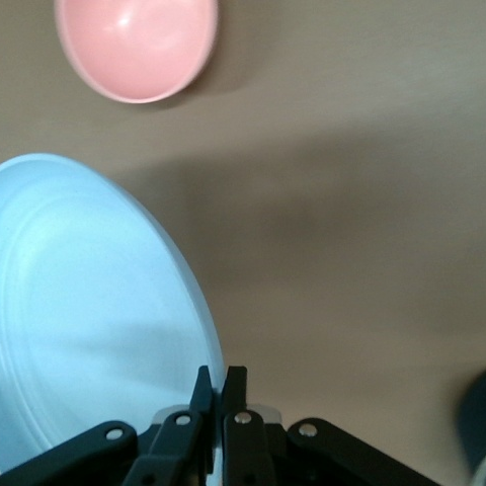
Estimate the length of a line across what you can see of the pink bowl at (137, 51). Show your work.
True size ≈ 12.7 cm
Opposite edges: (65, 51), (210, 51)
Apparent size = 210 - 65 = 145 px
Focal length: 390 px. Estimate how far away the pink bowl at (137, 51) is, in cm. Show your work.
Depth = focal length * true size / apparent size = 390 * 12.7 / 145 = 34.2 cm
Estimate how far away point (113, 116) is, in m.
0.40
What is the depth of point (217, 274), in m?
0.42
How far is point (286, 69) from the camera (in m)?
0.34
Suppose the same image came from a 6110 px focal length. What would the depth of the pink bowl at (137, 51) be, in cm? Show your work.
Depth = focal length * true size / apparent size = 6110 * 12.7 / 145 = 535.2 cm
